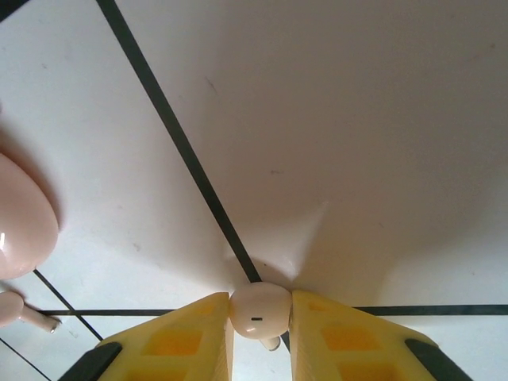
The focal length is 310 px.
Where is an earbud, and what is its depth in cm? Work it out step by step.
Position in the image: (259, 310)
Opposite edges: (246, 337), (274, 284)
Size in pixels = √((274 − 246)² + (337 − 284)²) = 60 px
Physical size ≈ 1.8 cm
Depth = focal length × physical size ÷ size in pixels = 310 × 1.8 ÷ 60 = 9.3 cm
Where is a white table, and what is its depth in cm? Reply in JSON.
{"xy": [357, 119], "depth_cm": 5.8}
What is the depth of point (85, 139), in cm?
8.0
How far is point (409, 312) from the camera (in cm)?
8.2
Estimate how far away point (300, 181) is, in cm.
6.9
